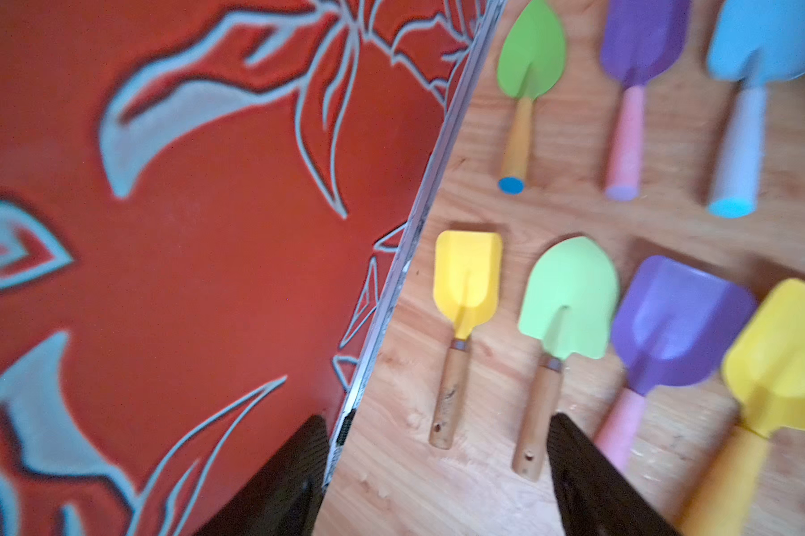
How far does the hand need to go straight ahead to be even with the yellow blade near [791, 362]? around 9.1 centimetres
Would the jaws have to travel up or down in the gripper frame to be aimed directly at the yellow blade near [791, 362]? down
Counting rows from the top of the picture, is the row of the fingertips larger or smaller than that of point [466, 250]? larger
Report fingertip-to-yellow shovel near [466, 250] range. around 22.1 centimetres
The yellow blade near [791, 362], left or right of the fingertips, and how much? right by 24.4 centimetres
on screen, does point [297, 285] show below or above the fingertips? above
